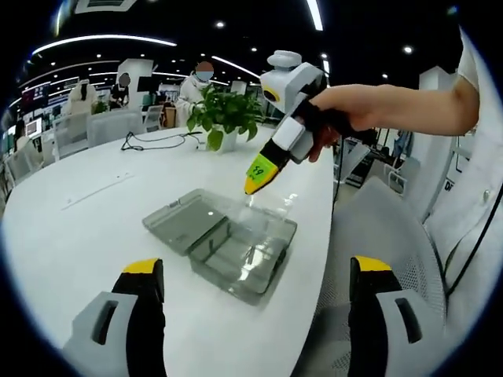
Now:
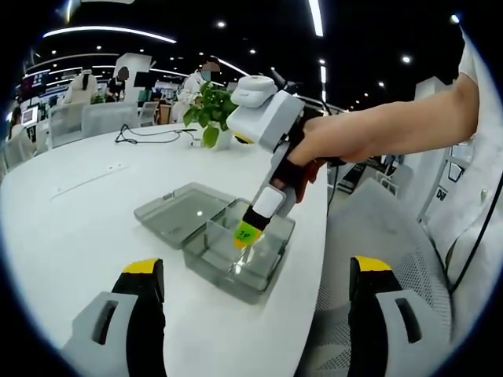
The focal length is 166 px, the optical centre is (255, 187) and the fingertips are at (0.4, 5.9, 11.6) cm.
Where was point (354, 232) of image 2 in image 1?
[357, 233]
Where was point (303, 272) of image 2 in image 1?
[305, 273]
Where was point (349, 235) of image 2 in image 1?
[352, 235]
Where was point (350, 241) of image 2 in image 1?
[353, 242]
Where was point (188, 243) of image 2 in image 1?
[193, 249]
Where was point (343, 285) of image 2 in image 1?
[344, 287]
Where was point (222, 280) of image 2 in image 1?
[226, 284]
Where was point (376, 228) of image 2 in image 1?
[379, 229]
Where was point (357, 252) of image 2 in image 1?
[359, 252]
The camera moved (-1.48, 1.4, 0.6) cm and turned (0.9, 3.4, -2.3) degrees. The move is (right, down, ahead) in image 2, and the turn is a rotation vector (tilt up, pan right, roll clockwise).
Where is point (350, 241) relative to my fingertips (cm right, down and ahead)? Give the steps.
Match in image 1: (353, 242)
Lens distortion: too large to triangulate
Estimated depth ≈ 27.2 cm
Right of the camera ≈ 18.7 cm
Down from the camera ≈ 10.5 cm
From the fingertips = (right, down, depth) - fingertips = (18.7, 10.5, 27.2) - (0.4, 5.9, 11.6) = (18.3, 4.6, 15.6) cm
Between the fingers? no
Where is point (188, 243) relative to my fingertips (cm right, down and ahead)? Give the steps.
Match in image 1: (193, 249)
Lens distortion: small
Without the rotation = (193, 249) rotated by (-0.9, -3.4, 2.3) degrees = (178, 251)
Disparity in x = 178 - 188 = -10 px
Pixels from centre = 178 - 255 = -77 px
Depth = (focal length * move right - pixels from centre * move ahead) / disparity = (166 * (-1.48) - (-77) * 0.6) / (-10) = (-245.68 - (-46.2)) / (-10) = -199.48 / (-10) = 19.9 cm
Right of the camera ≈ -8.9 cm
Down from the camera ≈ 7.5 cm
From the fingertips = (right, down, depth) - fingertips = (-8.9, 7.5, 19.9) - (0.4, 5.9, 11.6) = (-9.3, 1.6, 8.3) cm
Between the fingers? no
